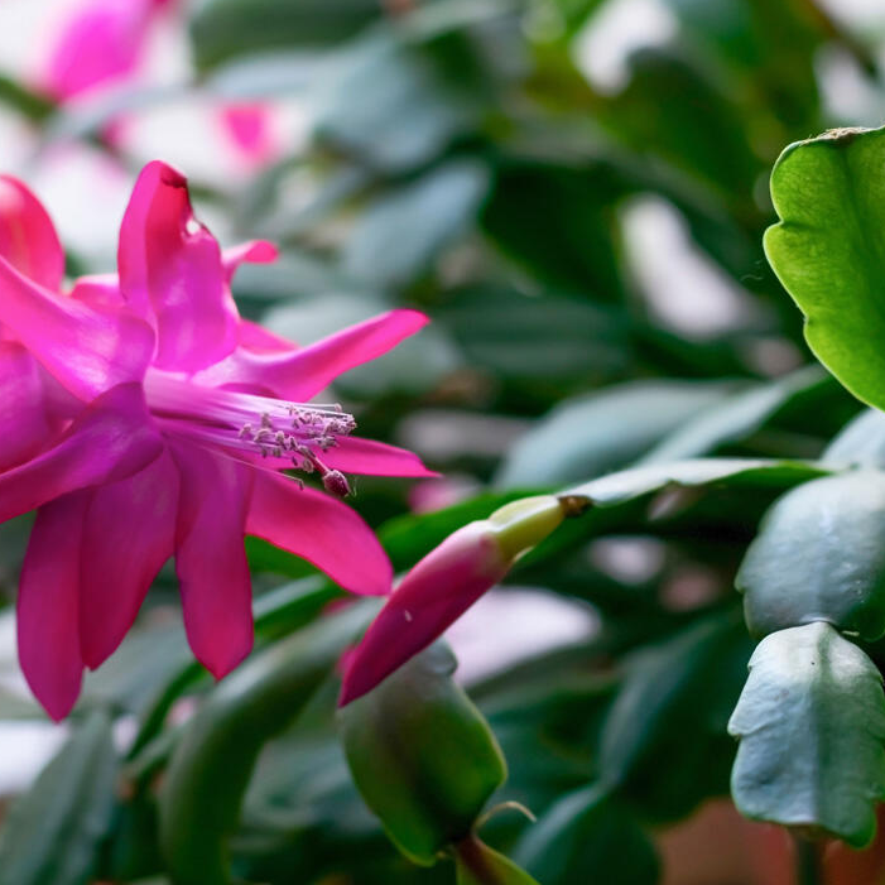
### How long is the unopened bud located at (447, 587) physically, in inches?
1.2

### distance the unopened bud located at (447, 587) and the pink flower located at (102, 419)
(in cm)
4.2

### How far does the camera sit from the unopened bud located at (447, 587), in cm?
18.2

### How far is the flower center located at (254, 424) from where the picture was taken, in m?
0.198

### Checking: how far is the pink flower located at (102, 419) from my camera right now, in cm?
19.2

